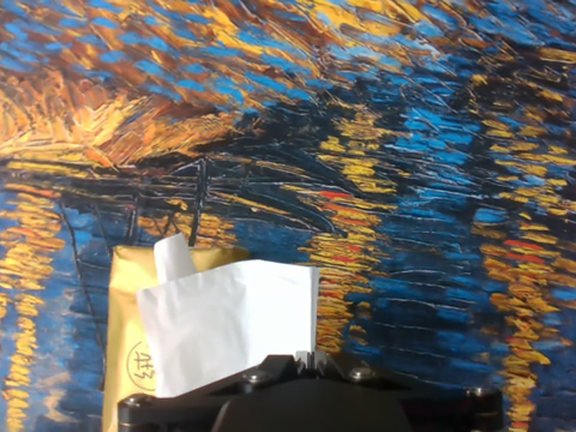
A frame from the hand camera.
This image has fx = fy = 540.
Say the depth of the spot at [433, 73].
(a) 30.4 inches (b) 16.7 inches
=> b
Give me the direct distance from the spot at [75, 24] to the spot at [35, 273].
(a) 8.3 inches (b) 12.7 inches
=> a
How far would I have to move to get from the spot at [543, 138] to the spot at [451, 355] in a straight line?
(a) 11.2 inches (b) 7.0 inches
=> b
Estimate how far from the lens the spot at [281, 159] is.
(a) 27.6 inches (b) 17.1 inches (c) 44.6 inches
=> b
What's the length of the vector from the spot at [281, 159] to the spot at [409, 107]?
(a) 0.9 inches (b) 4.3 inches (c) 2.6 inches (d) 1.6 inches
=> b
the depth at the spot at [451, 355]?
(a) 15.5 inches (b) 8.4 inches
=> a
Check: the spot at [75, 24] nearer than 26 inches to camera?
(a) No (b) Yes
=> b
What distance is the spot at [409, 107] from the camera at?
(a) 7.2 inches (b) 10.9 inches (c) 16.7 inches
=> c
